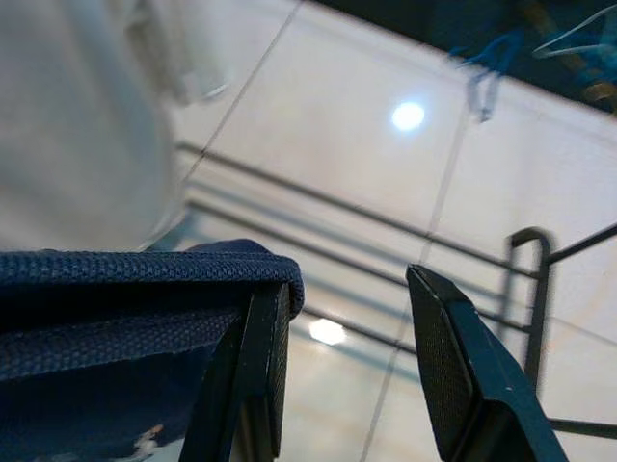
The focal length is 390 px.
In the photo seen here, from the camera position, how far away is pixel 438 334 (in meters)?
0.086

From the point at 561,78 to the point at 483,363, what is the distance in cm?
116.9

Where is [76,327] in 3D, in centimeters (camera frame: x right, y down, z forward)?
(-5.0, 2.2, 8.2)

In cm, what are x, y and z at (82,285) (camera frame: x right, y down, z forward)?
(-4.6, 1.2, 7.7)

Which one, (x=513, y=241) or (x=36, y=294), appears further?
(x=513, y=241)

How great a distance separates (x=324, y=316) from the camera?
73.9 centimetres

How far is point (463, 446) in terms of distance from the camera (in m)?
0.072

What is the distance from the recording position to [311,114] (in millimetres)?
894

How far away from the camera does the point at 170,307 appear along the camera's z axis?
0.312 feet

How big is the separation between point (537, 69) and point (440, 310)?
1.140 m

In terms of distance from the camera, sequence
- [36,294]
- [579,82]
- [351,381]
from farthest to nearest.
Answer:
[579,82]
[351,381]
[36,294]

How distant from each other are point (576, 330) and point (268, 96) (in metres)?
0.821

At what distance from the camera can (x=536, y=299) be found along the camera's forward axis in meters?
0.672

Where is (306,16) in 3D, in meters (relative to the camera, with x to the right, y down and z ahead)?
(-0.011, -0.531, 0.983)

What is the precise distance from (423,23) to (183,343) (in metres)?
1.117

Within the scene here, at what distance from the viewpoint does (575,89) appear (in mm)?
978

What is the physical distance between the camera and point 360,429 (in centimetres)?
69.2

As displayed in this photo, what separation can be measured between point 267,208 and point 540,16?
921 mm

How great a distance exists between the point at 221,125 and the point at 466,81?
612 mm

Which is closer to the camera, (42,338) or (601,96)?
(42,338)

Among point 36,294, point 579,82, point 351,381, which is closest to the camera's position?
point 36,294

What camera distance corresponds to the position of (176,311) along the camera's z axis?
0.314 ft
